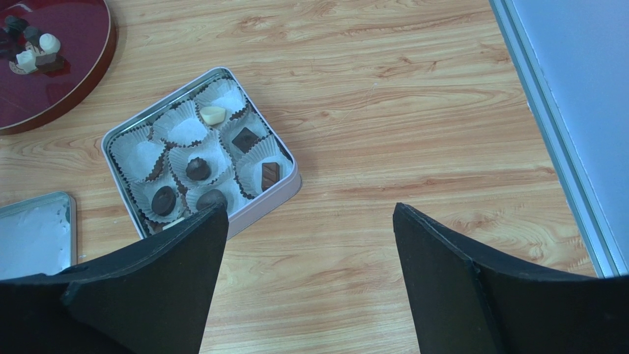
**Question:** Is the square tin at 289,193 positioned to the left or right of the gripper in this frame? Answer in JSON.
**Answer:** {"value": "left"}

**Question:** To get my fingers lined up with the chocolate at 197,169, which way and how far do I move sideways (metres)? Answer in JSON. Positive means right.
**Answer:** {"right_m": -0.137}

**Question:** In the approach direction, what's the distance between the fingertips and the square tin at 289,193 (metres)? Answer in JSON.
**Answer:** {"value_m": 0.141}

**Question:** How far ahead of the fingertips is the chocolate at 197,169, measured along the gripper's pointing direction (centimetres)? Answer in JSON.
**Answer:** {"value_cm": 16.9}

